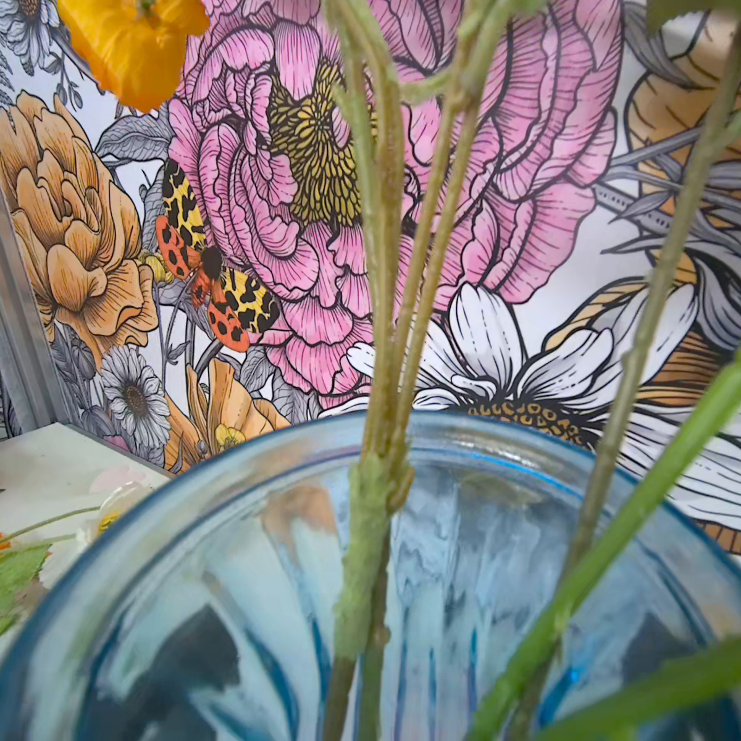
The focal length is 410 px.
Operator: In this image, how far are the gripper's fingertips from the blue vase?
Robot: 5.1 cm
